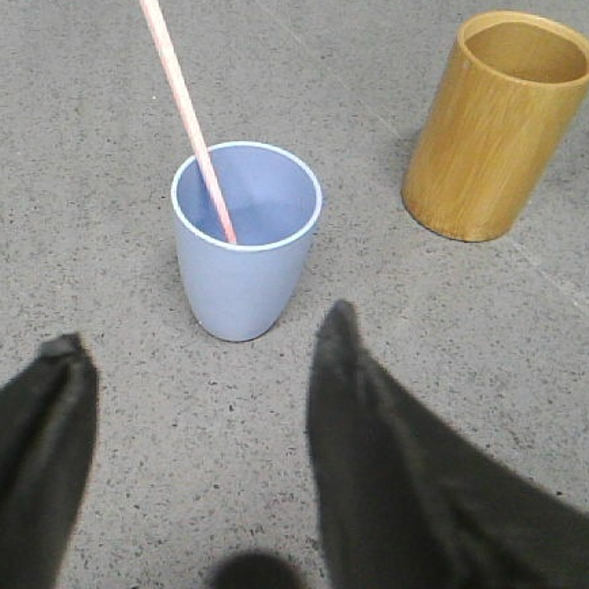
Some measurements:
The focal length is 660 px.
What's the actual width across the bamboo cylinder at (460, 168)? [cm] approx. 7.5 centimetres
